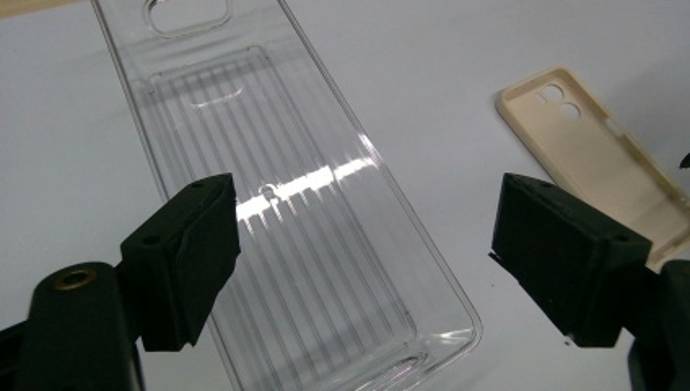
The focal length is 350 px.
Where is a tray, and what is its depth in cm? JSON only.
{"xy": [311, 269], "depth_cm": 22.2}
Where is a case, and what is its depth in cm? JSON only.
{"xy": [588, 163], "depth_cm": 28.1}
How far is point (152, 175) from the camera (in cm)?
23.2
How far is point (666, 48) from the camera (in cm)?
34.7
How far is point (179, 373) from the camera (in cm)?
19.1
